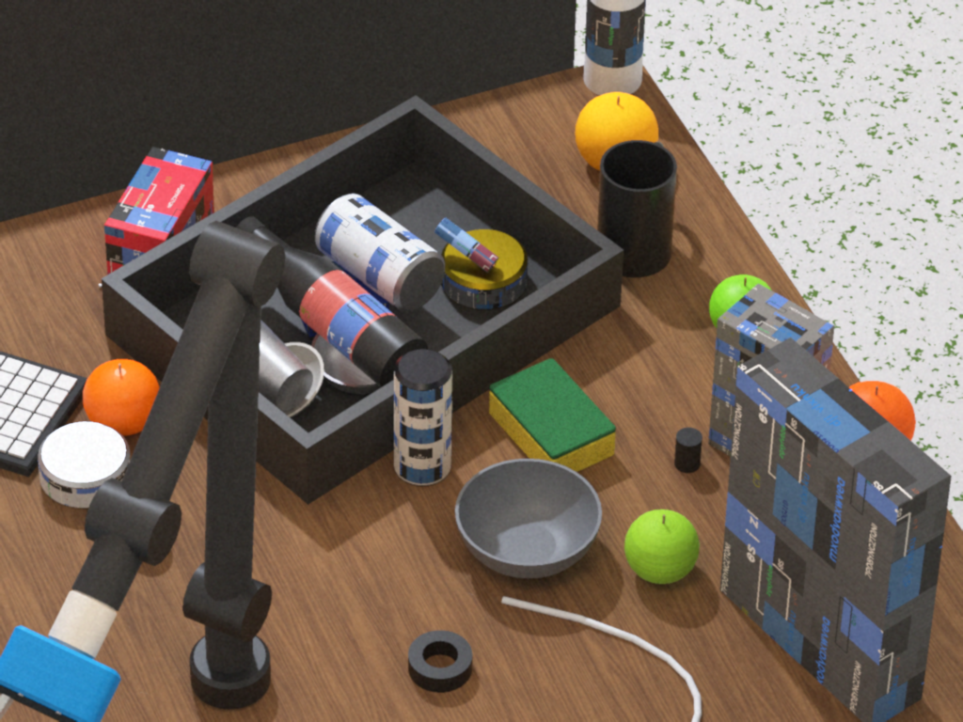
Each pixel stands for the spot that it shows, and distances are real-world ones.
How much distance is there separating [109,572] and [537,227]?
34.42 inches

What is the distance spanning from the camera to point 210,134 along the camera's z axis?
175.07 inches

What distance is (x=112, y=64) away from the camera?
14.191 feet

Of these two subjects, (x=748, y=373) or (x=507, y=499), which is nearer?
(x=748, y=373)

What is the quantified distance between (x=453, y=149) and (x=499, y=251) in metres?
0.134

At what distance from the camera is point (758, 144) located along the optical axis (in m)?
5.419

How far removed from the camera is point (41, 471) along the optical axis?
12.781 ft

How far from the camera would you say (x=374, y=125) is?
4174mm

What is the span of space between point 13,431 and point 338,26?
0.689m

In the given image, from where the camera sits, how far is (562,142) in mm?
4272

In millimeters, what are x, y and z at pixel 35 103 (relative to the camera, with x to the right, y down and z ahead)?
(-457, -263, 4319)

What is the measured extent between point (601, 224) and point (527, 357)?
6.61 inches

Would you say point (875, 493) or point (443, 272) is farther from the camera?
point (443, 272)

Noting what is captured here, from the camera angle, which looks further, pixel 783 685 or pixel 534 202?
pixel 534 202

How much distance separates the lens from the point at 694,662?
377.9 centimetres

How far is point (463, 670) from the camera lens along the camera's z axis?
3.743 meters

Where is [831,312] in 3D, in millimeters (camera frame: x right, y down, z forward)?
(432, -60, 5200)

